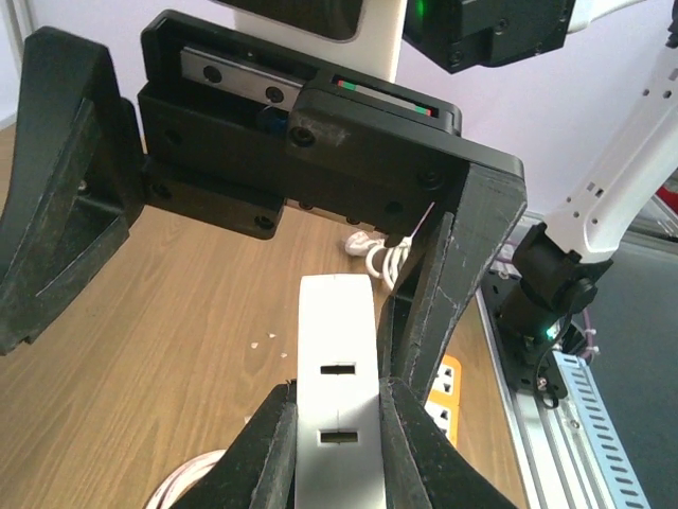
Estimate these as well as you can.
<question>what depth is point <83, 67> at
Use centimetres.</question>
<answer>10.5 centimetres.</answer>
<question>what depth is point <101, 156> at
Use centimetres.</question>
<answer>12.4 centimetres.</answer>
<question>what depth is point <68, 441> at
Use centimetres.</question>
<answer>31.8 centimetres.</answer>
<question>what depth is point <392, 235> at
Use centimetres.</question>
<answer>16.1 centimetres.</answer>
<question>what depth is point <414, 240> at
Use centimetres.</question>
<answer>14.9 centimetres.</answer>
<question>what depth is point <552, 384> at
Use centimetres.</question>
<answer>46.9 centimetres.</answer>
